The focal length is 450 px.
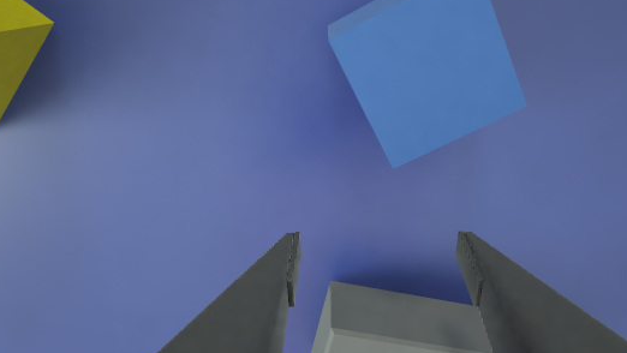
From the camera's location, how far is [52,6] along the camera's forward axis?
0.522 feet

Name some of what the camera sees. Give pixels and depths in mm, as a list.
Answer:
- cube (428, 61): 122 mm
- block (399, 337): 175 mm

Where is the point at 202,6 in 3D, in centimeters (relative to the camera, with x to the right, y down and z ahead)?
(-3.8, -5.8, 15.8)

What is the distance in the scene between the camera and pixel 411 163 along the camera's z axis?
0.587 feet

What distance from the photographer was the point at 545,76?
6.44 inches

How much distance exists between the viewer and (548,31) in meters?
0.157

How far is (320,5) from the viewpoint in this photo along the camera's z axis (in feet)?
0.513

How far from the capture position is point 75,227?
0.637 ft

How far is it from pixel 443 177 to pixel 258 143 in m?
0.075

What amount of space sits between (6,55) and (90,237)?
80 millimetres

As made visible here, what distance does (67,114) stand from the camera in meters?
0.175

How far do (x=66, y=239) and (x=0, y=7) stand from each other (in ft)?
0.310

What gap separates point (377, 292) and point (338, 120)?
8.0 cm

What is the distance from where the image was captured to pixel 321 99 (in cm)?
16.9

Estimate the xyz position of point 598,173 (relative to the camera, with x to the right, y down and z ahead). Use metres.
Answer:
(0.116, -0.001, 0.178)
